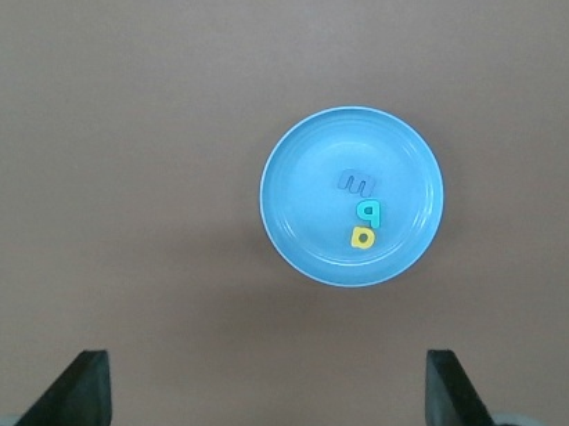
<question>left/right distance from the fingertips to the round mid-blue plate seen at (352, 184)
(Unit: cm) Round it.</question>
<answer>It's 6 cm right.</answer>
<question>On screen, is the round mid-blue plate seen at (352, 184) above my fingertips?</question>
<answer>Yes.</answer>
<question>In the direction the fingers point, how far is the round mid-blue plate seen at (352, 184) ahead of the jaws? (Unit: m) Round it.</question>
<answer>Roughly 0.43 m ahead of the tips.</answer>
